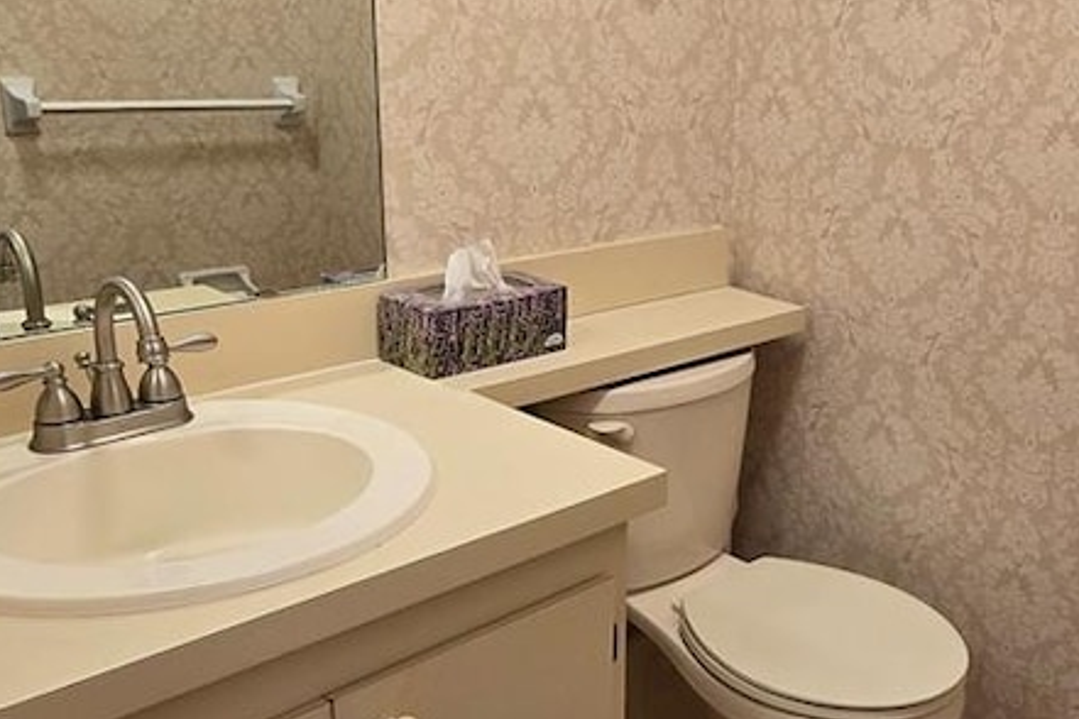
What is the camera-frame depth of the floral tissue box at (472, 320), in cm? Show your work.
Opposite edges: (376, 337), (568, 318)
Actual span across the line of sight: about 25.2 cm
Span in pixels = sqrt((568 - 376)^2 + (337 - 318)^2) = 193 px
Focal length: about 1130 px
Distance from the camera = focal length * actual span / span in pixels = 1130 * 25.2 / 193 = 147.5 cm
